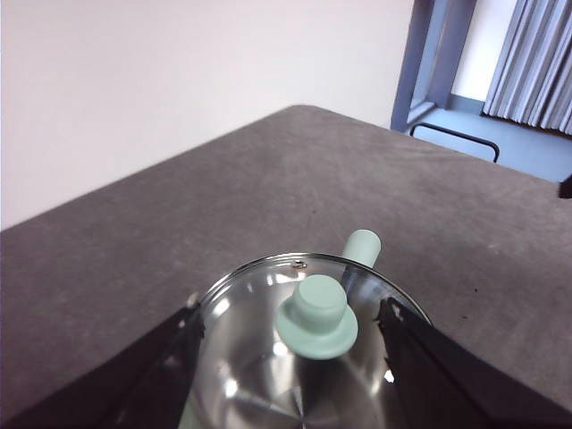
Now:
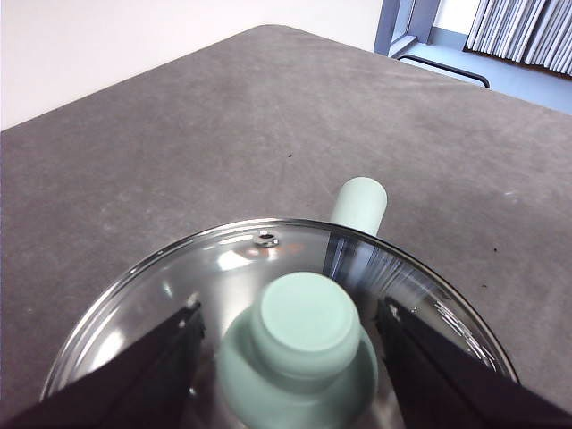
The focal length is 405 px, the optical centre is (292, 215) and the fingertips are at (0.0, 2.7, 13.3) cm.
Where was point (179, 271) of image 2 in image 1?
[254, 278]
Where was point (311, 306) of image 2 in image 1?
[323, 289]
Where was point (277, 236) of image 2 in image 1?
[305, 262]
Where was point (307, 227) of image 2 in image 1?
[325, 261]
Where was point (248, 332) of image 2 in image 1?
[292, 303]
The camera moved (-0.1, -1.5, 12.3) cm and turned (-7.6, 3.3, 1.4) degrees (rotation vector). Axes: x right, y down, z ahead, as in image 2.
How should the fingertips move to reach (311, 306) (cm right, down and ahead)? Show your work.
Match in image 1: (323, 289)
Lens distortion: small
With the camera's turn undone = (323, 289) rotated by (7.6, -3.3, -1.4) degrees = (300, 234)
Parallax in y = 234 − 306 = -72 px
Pixels from centre = 234 − 215 = 19 px
Depth = (focal length × move down − pixels from centre × move ahead) ÷ parallax = (405 × (-1.5) − 19 × 12.3) ÷ (-72) = (-607.5 − 233.7) ÷ (-72) = -841.2 ÷ (-72) = 11.7 cm
Right of the camera = (x − centre x) × depth ÷ focal length = (311 − 292) × 11.7 ÷ 405 = 0.5 cm
Down from the camera = (y − centre y) × depth ÷ focal length = (306 − 215) × 11.7 ÷ 405 = 2.6 cm
From the fingertips = (right, down, depth) − fingertips = (0.5, 2.6, 11.7) − (0.0, 2.7, 13.3) = (0.5, -0.1, -1.6) cm
If I closed now, would that point be between the fingertips? yes
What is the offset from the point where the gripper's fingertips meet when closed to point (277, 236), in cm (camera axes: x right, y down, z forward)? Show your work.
Match in image 1: (305, 262)
Lens distortion: small
With the camera's turn undone = (305, 262) rotated by (7.6, -3.3, -1.4) degrees = (282, 208)
Parallax in y = 208 − 236 = -28 px
Pixels from centre = 208 − 215 = -7 px
Depth = (focal length × move down − pixels from centre × move ahead) ÷ parallax = (405 × (-1.5) − (-7) × 12.3) ÷ (-28) = (-607.5 − (-86.1)) ÷ (-28) = -521.4 ÷ (-28) = 18.6 cm
Right of the camera = (x − centre x) × depth ÷ focal length = (277 − 292) × 18.6 ÷ 405 = -0.7 cm
Down from the camera = (y − centre y) × depth ÷ focal length = (236 − 215) × 18.6 ÷ 405 = 1.0 cm
From the fingertips = (right, down, depth) − fingertips = (-0.7, 1.0, 18.6) − (0.0, 2.7, 13.3) = (-0.7, -1.7, 5.3) cm
If I closed now, would that point be between the fingertips? no
